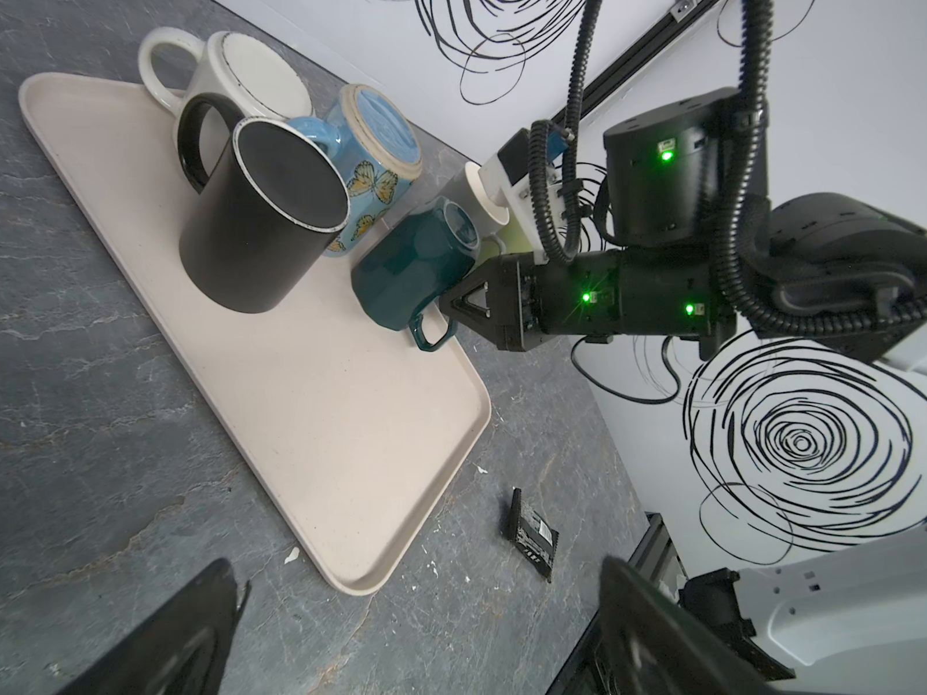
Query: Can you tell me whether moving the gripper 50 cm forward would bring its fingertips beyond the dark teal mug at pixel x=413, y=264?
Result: yep
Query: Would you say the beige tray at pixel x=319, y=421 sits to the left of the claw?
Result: yep
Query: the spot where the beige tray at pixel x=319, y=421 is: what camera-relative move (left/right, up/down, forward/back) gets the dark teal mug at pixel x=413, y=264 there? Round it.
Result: 7 cm to the left, then 12 cm down, then 5 cm back
